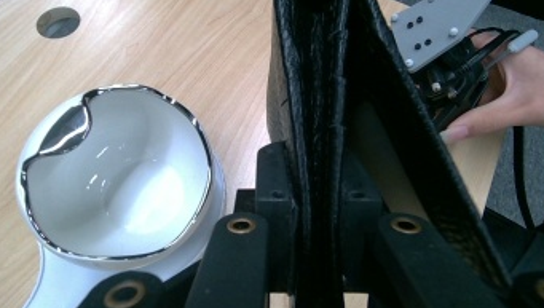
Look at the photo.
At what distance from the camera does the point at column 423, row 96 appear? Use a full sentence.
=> Relative to the camera, the point at column 423, row 96 sits at a depth of 28.2 centimeters.
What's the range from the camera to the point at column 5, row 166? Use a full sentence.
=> The depth of the point at column 5, row 166 is 32.9 centimeters.
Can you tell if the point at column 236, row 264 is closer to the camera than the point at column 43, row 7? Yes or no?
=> Yes
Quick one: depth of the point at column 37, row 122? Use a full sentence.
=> In camera coordinates, the point at column 37, row 122 has a depth of 35.1 centimeters.
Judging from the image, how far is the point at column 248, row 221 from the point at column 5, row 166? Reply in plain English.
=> Straight-line distance, the point at column 248, row 221 to the point at column 5, row 166: 35.7 centimeters.
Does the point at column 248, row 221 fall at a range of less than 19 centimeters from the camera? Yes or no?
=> Yes
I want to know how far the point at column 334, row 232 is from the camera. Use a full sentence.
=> Along the camera's viewing axis, the point at column 334, row 232 is 8.1 centimeters out.
